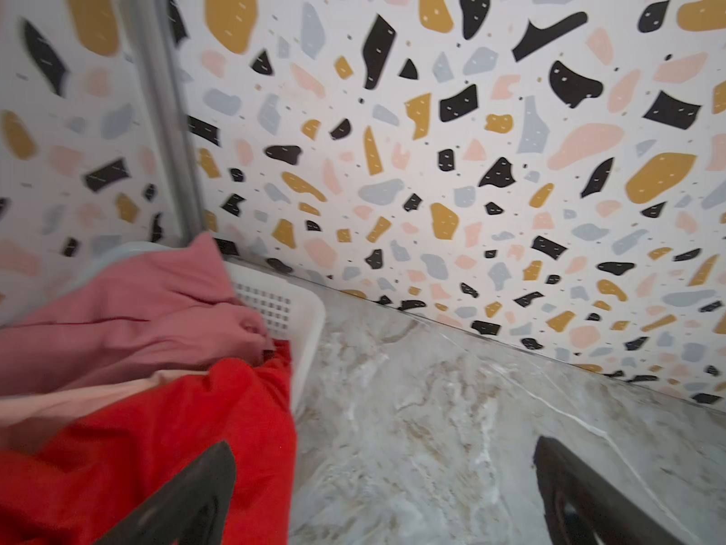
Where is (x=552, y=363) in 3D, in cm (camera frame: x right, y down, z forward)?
(35.9, 16.1, 54.5)

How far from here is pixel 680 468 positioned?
1.517 feet

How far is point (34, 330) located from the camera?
0.967 ft

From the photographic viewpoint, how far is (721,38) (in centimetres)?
26.1

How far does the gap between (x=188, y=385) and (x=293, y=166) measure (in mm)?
276

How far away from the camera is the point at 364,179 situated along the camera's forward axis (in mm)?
417

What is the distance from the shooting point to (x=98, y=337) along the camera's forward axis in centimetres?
31.2

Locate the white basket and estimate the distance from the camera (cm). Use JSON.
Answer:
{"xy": [285, 302], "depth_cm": 39.8}

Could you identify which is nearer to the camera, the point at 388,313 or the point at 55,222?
the point at 55,222

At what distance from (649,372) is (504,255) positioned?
430 mm

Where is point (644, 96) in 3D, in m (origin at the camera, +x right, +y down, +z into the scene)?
(0.289, -0.168, 0.299)

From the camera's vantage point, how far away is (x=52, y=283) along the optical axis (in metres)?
0.33

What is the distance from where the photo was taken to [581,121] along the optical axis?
0.32 meters

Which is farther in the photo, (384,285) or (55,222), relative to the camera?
(384,285)

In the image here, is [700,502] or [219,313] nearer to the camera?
[219,313]

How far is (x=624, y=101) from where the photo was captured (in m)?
0.30

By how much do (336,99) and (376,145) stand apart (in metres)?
0.07

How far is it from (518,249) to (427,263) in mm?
138
